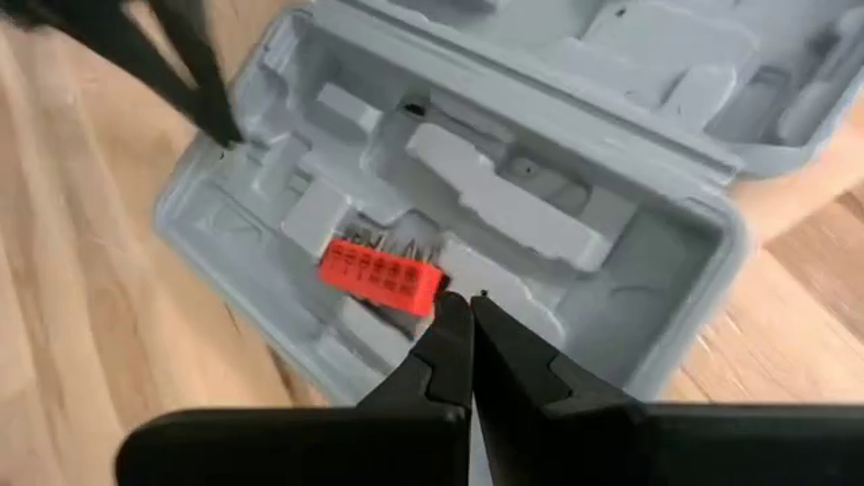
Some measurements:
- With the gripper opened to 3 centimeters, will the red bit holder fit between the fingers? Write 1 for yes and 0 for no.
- 1
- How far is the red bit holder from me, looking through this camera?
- 15.9 centimeters
